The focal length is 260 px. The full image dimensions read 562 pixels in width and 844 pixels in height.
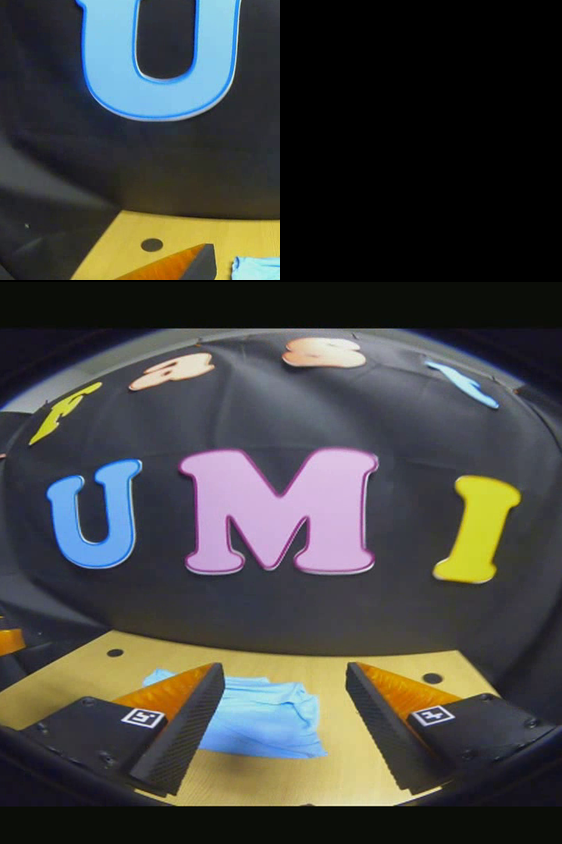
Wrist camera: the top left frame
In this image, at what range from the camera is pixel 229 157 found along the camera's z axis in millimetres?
479

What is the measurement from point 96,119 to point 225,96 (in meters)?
0.258

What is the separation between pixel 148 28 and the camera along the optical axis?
0.396 m

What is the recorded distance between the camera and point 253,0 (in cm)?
32.0

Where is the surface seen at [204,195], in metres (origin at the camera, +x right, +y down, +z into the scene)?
(0.141, 0.143, 0.571)

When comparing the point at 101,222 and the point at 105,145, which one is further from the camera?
the point at 101,222

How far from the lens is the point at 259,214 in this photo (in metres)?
0.574

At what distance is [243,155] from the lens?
466mm

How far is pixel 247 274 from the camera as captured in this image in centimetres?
45.7

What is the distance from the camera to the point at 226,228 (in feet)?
2.080

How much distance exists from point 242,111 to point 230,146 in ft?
0.272

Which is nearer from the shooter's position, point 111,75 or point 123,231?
point 111,75

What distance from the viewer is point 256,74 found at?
37.6 centimetres

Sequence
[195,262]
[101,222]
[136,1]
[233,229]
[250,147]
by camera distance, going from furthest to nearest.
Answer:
[101,222], [233,229], [250,147], [136,1], [195,262]

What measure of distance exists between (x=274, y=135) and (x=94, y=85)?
13.95 inches

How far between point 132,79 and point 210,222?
19.00 inches

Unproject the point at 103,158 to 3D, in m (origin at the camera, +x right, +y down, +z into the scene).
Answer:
(-0.086, 0.044, 0.582)

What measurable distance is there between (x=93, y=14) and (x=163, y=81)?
0.198 meters

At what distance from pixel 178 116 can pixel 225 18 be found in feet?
0.668

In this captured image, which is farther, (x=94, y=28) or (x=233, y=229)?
(x=233, y=229)

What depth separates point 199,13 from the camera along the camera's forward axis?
35.6 cm

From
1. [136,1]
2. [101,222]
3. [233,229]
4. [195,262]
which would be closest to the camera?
[195,262]

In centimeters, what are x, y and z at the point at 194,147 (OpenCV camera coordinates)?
(10.5, 1.7, 48.7)
